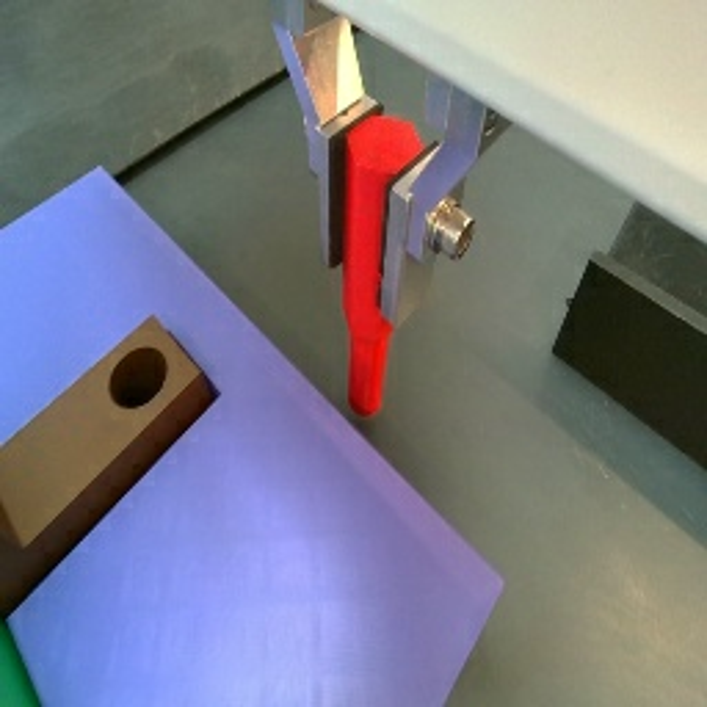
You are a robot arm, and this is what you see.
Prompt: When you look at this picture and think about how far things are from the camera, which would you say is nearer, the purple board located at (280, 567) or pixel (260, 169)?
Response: The purple board located at (280, 567), by the look of it.

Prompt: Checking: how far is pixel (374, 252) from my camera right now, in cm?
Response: 13.4 cm from the camera.

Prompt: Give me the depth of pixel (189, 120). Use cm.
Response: About 31.9 cm from the camera.

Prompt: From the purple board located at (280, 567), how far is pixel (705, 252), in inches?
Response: Close to 9.4 in.

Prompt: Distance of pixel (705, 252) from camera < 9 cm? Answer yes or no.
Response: no

